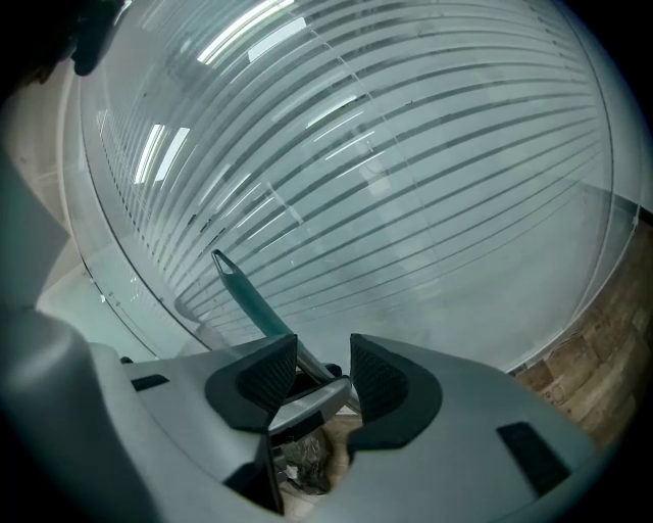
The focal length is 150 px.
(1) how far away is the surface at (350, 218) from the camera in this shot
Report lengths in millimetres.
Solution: 154 millimetres
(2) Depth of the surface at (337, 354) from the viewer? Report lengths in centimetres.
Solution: 29.0 centimetres
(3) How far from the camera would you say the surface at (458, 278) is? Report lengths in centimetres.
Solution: 16.4 centimetres
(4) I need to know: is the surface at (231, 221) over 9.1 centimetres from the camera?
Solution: Yep
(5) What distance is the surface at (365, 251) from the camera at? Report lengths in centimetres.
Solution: 17.0 centimetres
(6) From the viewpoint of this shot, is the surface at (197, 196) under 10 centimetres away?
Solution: Nope
